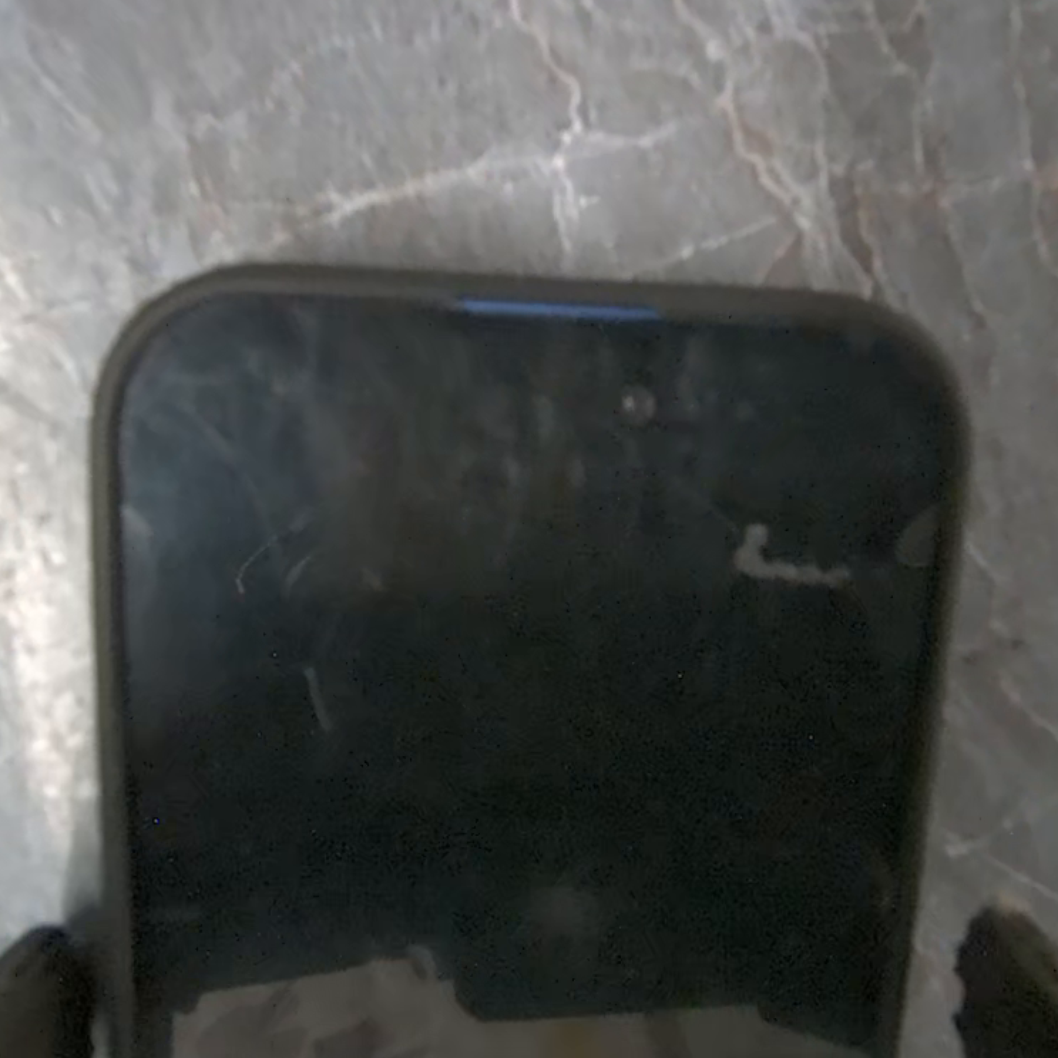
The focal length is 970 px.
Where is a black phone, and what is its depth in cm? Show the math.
Position in the image: (527, 551)
Endpoints: (101, 794), (924, 794)
Apparent size = 924 - 101 = 823 px
True size ≈ 7.8 cm
Distance = focal length × true size / apparent size = 970 × 7.8 / 823 = 9.2 cm
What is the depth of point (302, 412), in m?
0.083
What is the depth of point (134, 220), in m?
0.087
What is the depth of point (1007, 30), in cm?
9.0
